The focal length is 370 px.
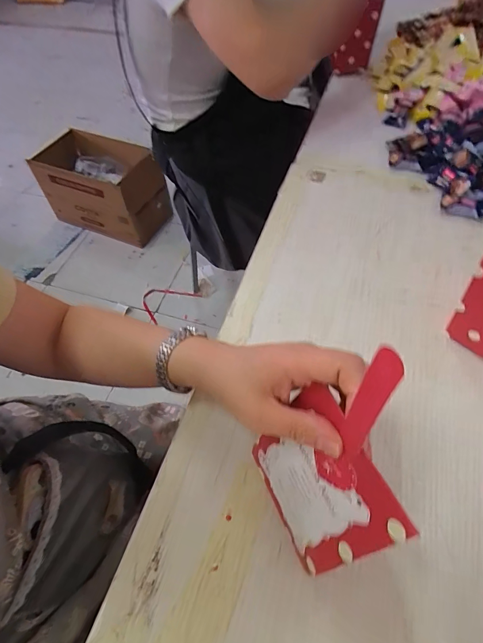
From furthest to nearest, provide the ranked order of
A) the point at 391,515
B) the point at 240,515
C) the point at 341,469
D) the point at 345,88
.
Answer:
the point at 345,88 → the point at 240,515 → the point at 341,469 → the point at 391,515

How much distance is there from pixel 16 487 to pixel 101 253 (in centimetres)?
132.1

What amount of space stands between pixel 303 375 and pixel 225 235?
2.462 ft

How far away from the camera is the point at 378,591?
0.850 feet

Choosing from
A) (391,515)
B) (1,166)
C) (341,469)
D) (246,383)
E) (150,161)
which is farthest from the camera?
(1,166)

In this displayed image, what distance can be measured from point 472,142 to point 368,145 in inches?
5.76

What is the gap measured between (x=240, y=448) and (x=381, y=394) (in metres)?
0.19

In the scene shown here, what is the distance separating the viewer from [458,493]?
11.58 inches

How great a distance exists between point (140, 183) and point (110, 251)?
30.7 cm

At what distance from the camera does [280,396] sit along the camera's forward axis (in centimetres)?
23.1

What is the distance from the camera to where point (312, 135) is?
23.76 inches

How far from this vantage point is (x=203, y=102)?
2.321ft

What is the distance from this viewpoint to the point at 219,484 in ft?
1.00

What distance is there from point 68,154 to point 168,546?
165.9 cm

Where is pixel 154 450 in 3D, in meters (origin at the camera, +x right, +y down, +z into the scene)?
(-0.115, 0.171, 0.486)

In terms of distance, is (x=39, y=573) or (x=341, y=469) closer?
(x=341, y=469)

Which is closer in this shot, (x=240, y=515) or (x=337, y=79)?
(x=240, y=515)

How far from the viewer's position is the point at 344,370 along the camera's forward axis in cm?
20.2

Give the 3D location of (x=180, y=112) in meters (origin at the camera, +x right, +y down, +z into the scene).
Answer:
(-0.122, -0.418, 0.732)

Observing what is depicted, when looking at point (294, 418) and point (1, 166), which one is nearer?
point (294, 418)

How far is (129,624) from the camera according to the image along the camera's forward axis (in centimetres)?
25.3

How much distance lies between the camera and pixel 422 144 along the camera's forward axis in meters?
0.51

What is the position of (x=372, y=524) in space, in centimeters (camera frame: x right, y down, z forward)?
(7.1, 10.9, 19.8)
